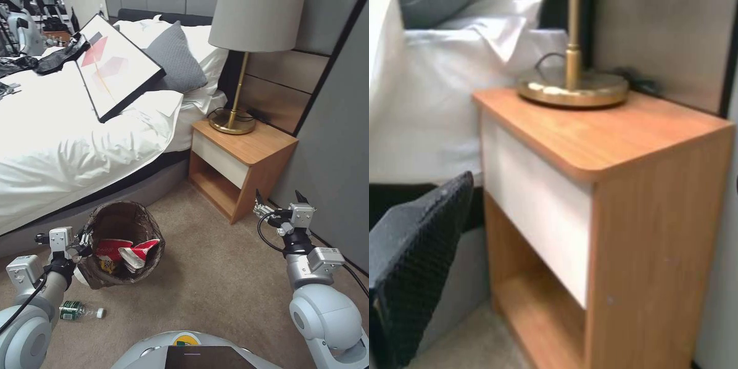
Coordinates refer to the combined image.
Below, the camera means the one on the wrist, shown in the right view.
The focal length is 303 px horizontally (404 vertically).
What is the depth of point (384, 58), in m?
0.48
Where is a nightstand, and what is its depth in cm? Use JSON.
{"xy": [628, 201], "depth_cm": 41.8}
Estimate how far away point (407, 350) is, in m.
0.08
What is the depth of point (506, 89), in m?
0.68
